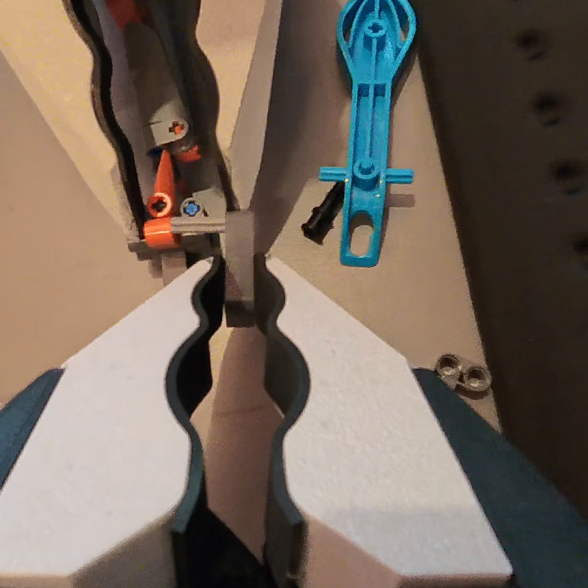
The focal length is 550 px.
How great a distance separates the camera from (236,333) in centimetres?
17.4

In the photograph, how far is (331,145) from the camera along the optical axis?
0.191m

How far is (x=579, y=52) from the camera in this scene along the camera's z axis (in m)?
0.171

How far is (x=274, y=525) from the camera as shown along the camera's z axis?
2.89 inches

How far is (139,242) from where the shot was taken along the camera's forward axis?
0.532 feet

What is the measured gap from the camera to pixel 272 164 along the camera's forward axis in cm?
19.0

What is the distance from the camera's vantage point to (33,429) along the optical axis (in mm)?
78

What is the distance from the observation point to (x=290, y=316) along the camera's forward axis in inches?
4.28

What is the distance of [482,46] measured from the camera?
0.574 feet
